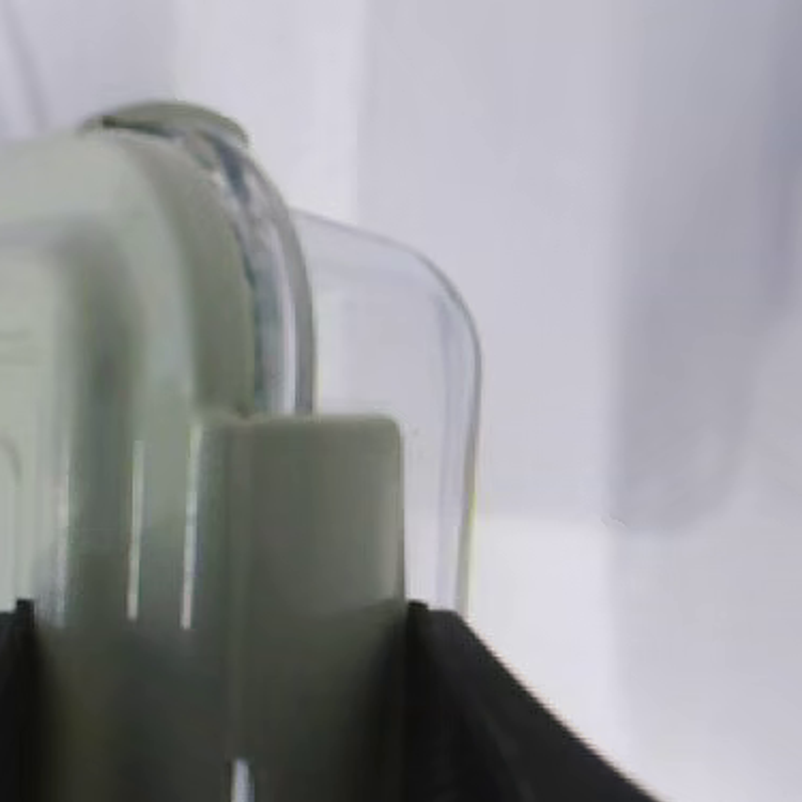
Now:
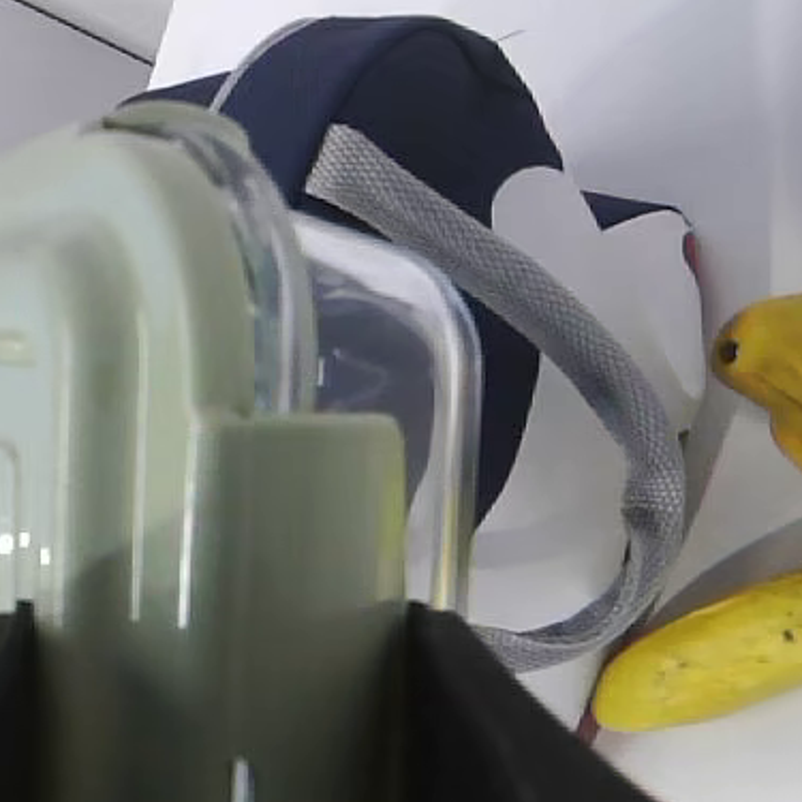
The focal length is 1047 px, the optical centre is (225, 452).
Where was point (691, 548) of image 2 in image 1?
hidden
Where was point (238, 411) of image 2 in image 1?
moved
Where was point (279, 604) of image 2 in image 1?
moved
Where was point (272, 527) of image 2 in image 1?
moved
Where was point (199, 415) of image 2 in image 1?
moved
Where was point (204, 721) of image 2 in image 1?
moved
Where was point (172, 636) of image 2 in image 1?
moved
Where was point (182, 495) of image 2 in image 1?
moved
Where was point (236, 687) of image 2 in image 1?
moved
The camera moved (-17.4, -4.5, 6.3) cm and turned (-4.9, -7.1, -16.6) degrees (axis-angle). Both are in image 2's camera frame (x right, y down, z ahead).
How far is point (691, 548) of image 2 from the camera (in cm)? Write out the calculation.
Match in image 1: hidden, so can't triangulate
Estimated depth ≈ 37.5 cm
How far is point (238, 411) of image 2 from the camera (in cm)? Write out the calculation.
Match in image 1: it moved, so can't triangulate
Estimated depth ≈ 9.5 cm
